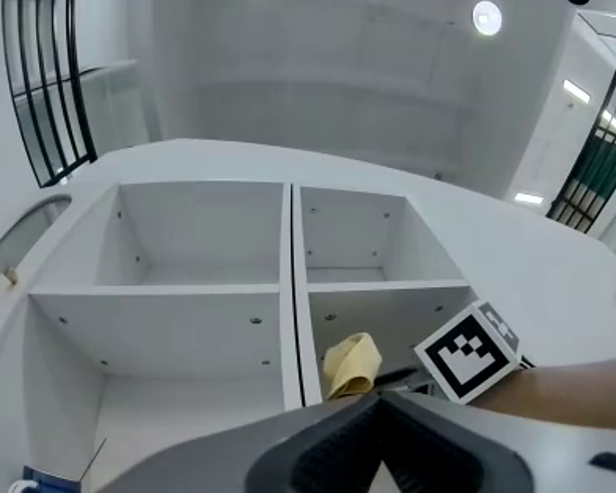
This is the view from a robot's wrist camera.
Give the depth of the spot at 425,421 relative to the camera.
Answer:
Around 0.2 ft.
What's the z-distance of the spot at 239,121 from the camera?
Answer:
It's about 12.1 ft away.
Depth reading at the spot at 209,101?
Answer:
The spot at 209,101 sits about 11.2 ft away.
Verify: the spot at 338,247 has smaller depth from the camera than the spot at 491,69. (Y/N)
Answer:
Y.
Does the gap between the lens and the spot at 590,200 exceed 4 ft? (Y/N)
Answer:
Y.
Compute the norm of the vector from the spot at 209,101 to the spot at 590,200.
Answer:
Around 21.8 ft, point to point.
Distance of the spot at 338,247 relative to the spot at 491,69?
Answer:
Estimated: 14.4 ft.
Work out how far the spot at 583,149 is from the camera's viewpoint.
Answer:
Somewhere near 8.2 ft.
